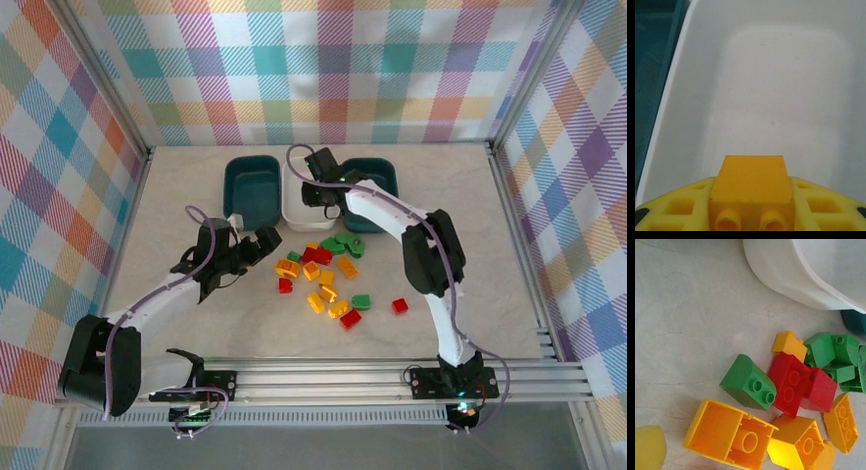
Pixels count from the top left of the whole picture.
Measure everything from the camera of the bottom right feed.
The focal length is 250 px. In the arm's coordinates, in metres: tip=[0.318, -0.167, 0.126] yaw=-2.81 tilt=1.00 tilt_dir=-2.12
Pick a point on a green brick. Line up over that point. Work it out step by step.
Green brick: at (747, 381)
Going straight down, the gripper lands at: (662, 411)
Gap right in the picture: about 0.045 m
Gap up in the picture: about 0.018 m
Picture right, in the arm's axes = (cos(yaw), sin(yaw)) = (cos(-2.81), sin(-2.81)) = (-0.946, -0.326)
Picture up, in the arm's axes = (-sin(yaw), cos(yaw)) = (0.326, -0.946)
Move = gap right * picture right + gap up * picture up = 0.045 * (-0.946, -0.326) + 0.018 * (0.326, -0.946) = (-0.037, -0.032) m
Goal = tip + move = (0.318, -0.167) + (-0.037, -0.032) = (0.281, -0.199) m
Distance to move = sqrt((-0.037)^2 + (-0.032)^2) = 0.049 m
Lined up to begin with (within 0.02 m)? 0.049 >= 0.02, so no
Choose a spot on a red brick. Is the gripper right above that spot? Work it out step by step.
Red brick: at (795, 384)
Going straight down, the gripper lands at: (662, 411)
Gap right in the picture: about 0.105 m
Gap up in the picture: about 0.014 m
Picture right, in the arm's axes = (cos(yaw), sin(yaw)) = (cos(-2.81), sin(-2.81)) = (-0.946, -0.326)
Picture up, in the arm's axes = (-sin(yaw), cos(yaw)) = (0.326, -0.946)
Move = gap right * picture right + gap up * picture up = 0.105 * (-0.946, -0.326) + 0.014 * (0.326, -0.946) = (-0.095, -0.047) m
Goal = tip + move = (0.318, -0.167) + (-0.095, -0.047) = (0.223, -0.214) m
Distance to move = sqrt((-0.095)^2 + (-0.047)^2) = 0.106 m
Lined up (within 0.02 m)? 0.106 >= 0.02, so no
